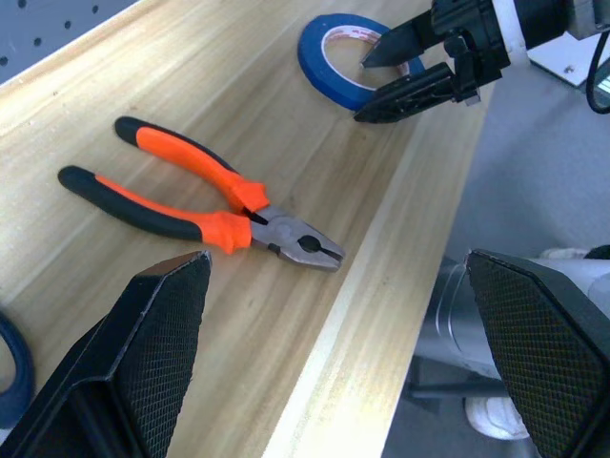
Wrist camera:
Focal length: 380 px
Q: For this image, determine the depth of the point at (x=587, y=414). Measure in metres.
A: 0.059
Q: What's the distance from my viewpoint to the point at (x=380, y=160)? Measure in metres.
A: 0.290
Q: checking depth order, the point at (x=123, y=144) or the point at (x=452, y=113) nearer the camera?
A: point at (x=123, y=144)
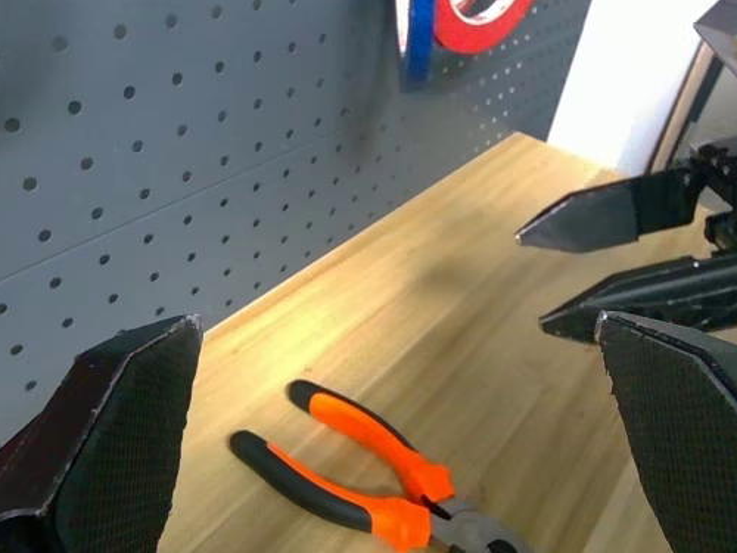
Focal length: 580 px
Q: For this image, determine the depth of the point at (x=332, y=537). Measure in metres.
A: 0.276
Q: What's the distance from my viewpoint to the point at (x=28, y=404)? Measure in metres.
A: 0.289
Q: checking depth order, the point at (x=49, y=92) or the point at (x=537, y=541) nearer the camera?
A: point at (x=49, y=92)
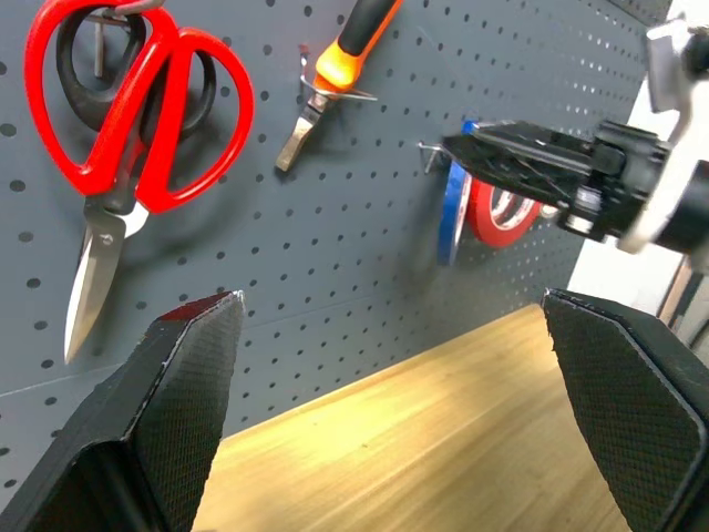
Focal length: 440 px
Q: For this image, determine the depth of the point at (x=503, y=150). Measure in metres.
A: 0.226
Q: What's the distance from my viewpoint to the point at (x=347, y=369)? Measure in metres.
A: 0.441
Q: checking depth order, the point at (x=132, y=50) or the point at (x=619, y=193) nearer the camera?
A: point at (x=132, y=50)
